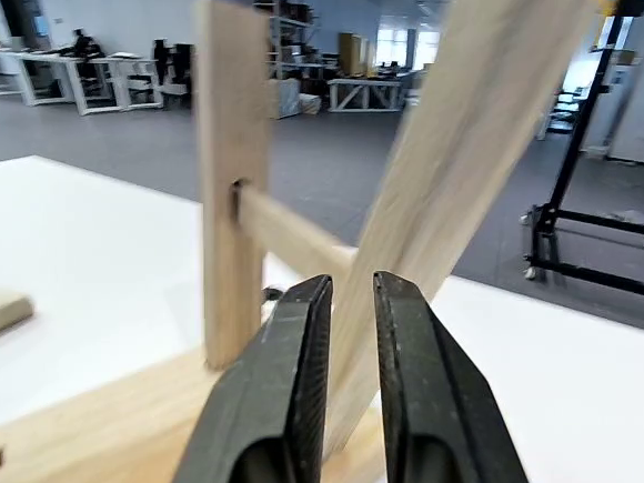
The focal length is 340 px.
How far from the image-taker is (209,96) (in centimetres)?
16.9

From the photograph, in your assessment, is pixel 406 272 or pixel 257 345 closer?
pixel 257 345

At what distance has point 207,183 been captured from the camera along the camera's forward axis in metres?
0.190

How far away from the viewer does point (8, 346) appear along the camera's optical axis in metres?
0.281

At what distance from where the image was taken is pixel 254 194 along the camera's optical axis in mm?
189

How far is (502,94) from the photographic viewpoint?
0.094 metres

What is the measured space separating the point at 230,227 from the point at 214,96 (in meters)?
0.070

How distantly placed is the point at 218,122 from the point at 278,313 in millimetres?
133

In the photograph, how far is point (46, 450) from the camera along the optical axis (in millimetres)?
178

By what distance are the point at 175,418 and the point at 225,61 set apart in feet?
0.640

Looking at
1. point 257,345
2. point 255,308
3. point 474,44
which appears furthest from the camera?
point 255,308

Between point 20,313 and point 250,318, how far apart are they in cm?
22.4

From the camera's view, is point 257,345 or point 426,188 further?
point 426,188

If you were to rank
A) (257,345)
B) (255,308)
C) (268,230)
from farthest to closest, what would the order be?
(255,308), (268,230), (257,345)

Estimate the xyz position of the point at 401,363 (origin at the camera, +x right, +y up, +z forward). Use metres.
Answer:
(0.014, -0.022, 0.059)

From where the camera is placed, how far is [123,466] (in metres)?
0.172

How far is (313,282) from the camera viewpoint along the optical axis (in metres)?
0.089

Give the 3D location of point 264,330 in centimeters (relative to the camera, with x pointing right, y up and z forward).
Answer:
(-1.2, -1.9, 7.0)

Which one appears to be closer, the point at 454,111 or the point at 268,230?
the point at 454,111

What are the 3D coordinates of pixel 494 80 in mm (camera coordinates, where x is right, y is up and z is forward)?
(46, 43, 91)

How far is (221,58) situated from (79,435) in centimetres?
21.1

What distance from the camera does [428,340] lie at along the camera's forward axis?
6.4 centimetres
